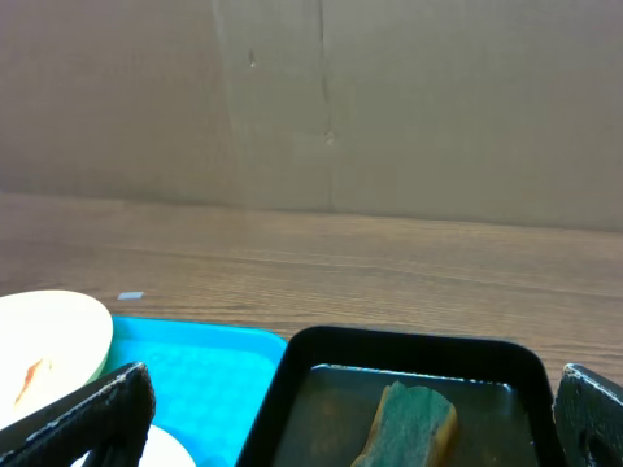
Operator: Along the approach vector, what's the offset from the TCP to the sponge at (410, 418)? In centimetres, please. Round it.
Robot: 12
Operator: What's the planar correction from the current tool axis to the sponge at (410, 418)? In centimetres, please. Round it.
Robot: right by 4 and down by 14
Operator: If the gripper were to line up with the black tray at (329, 349), would it shift left or right?
Robot: left
